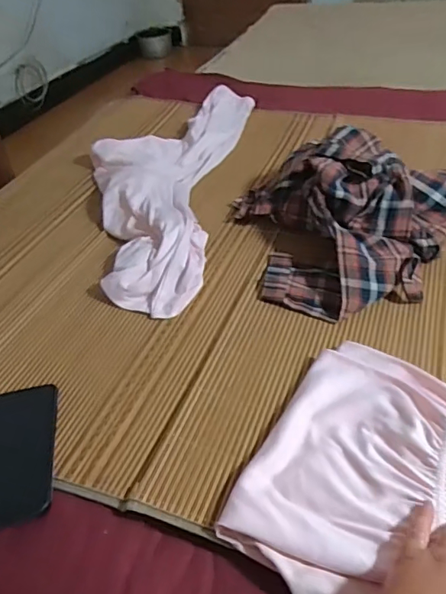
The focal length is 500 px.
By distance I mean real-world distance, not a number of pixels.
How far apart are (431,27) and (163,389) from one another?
177.8 cm

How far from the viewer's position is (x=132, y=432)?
0.532 meters

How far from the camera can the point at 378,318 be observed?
2.129 ft

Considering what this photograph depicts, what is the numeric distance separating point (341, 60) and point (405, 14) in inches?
17.25

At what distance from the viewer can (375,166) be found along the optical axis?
0.747 m

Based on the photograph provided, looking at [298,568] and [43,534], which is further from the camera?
[43,534]

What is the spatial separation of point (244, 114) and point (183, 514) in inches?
36.29

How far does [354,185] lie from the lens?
751 millimetres

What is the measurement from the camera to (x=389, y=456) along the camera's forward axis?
18.95 inches

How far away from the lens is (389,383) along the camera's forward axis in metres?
0.544

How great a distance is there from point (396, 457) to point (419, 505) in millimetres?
49

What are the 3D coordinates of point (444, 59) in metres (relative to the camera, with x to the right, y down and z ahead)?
(0.699, -0.750, 1.591)

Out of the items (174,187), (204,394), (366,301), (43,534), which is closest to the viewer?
(43,534)

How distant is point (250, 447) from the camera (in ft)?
1.692

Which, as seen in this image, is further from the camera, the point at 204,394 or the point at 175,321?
the point at 175,321

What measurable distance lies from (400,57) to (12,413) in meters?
1.647

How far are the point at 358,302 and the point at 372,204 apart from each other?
0.567 ft

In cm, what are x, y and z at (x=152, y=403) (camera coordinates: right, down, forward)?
(-8.0, 12.0, 56.1)

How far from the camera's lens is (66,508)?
18.65 inches

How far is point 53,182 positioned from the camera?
1002 millimetres

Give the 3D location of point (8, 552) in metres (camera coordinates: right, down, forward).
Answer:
(-0.198, 0.236, 0.459)

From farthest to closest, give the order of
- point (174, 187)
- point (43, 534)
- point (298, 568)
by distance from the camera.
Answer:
point (174, 187) > point (43, 534) > point (298, 568)

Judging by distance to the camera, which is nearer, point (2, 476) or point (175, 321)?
point (2, 476)
